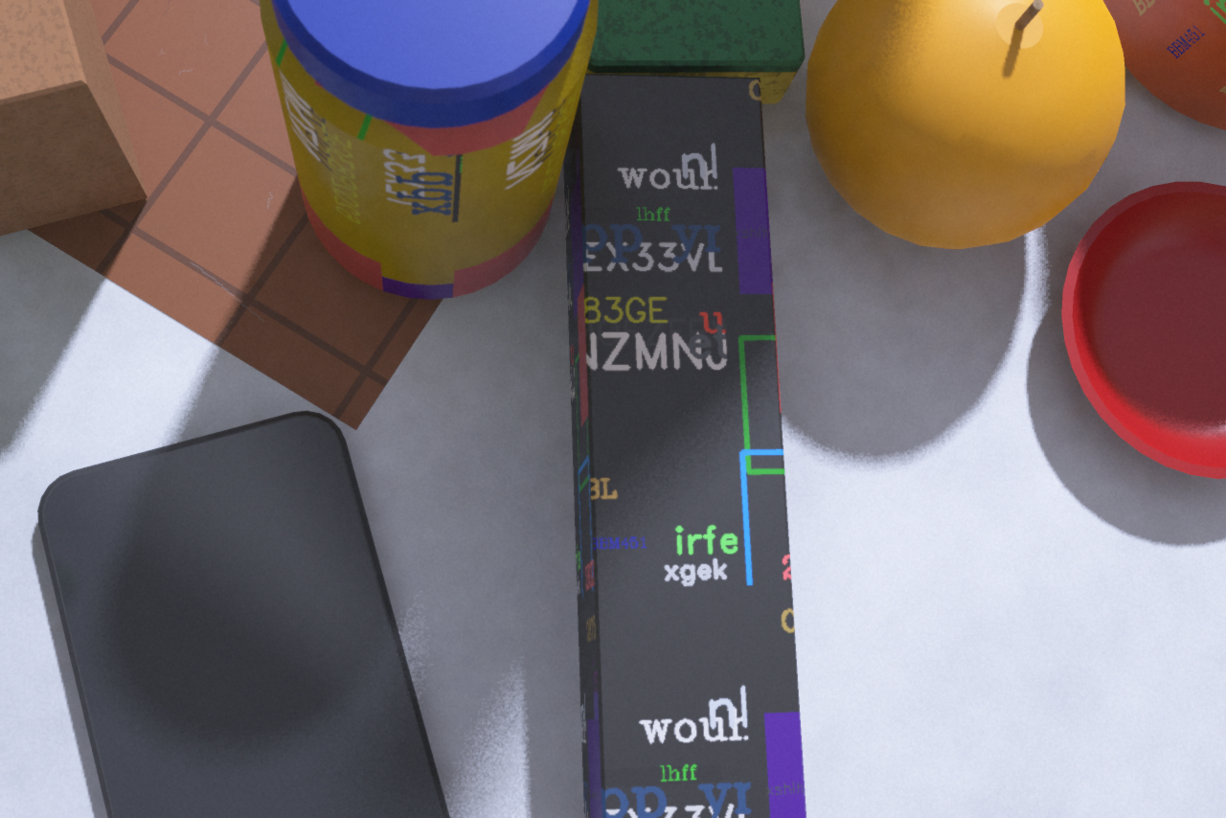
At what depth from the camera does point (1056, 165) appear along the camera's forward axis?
0.334m

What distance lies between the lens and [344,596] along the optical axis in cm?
34.3

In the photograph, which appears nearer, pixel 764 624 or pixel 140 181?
pixel 764 624

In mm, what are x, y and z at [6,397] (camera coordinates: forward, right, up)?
(351, -151, 3)

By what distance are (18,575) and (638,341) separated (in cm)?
16.0

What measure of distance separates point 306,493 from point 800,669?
13.2cm

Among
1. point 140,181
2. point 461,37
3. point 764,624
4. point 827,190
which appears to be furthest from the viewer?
point 827,190

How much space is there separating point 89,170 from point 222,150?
1.61 inches

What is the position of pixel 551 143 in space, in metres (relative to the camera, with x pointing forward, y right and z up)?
(0.294, -0.013, 0.055)

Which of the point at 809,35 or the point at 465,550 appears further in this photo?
the point at 809,35

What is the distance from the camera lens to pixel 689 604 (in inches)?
12.74

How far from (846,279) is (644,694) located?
0.439 feet

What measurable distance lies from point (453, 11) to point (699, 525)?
0.132 metres

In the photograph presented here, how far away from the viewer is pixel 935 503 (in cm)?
37.6

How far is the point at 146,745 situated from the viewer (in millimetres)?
330

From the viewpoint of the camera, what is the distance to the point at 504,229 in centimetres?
32.6

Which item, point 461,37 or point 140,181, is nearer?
point 461,37

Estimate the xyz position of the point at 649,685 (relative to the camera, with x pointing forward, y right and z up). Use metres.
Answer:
(0.319, 0.008, -0.062)

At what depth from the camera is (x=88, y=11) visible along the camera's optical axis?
1.174ft

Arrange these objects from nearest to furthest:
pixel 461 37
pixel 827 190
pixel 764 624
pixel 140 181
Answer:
1. pixel 461 37
2. pixel 764 624
3. pixel 140 181
4. pixel 827 190

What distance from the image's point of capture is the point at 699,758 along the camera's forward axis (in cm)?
31.7

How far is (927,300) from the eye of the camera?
0.388m

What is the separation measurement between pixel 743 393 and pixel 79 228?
6.88 inches
